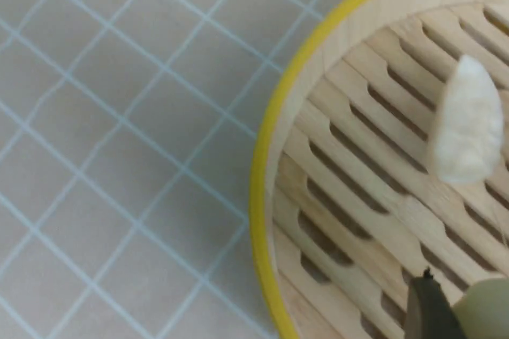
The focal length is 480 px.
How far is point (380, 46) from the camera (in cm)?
25.1
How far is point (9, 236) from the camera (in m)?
0.282
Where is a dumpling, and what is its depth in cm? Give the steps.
Location: (466, 132)
Endpoints: (458, 184), (479, 62)
Apparent size = sqrt((479 - 458)**2 + (184 - 62)**2) = 124 px
Physical size ~ 5.7 cm
Depth = focal length * physical size / apparent size = 480 * 5.7 / 124 = 22.1 cm
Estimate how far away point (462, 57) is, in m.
0.227
